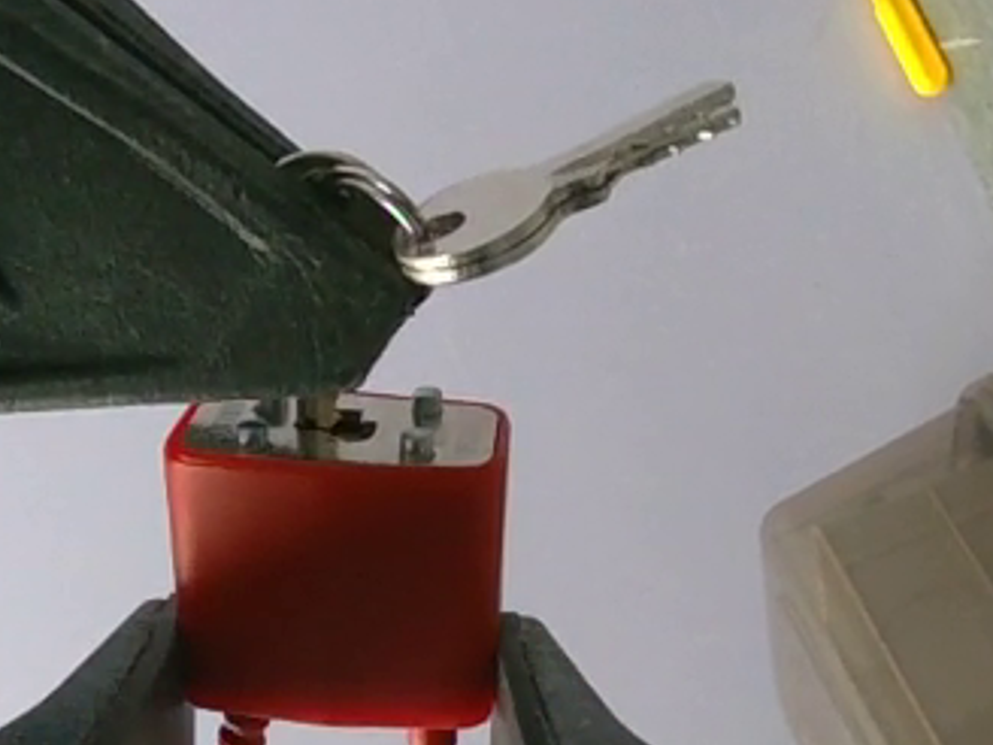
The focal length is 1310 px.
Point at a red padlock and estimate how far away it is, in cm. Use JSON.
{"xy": [331, 489], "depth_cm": 12.7}
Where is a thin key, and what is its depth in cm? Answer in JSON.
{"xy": [491, 216], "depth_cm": 11.5}
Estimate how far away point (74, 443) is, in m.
0.69
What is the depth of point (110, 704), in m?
0.11
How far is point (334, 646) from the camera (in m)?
0.13
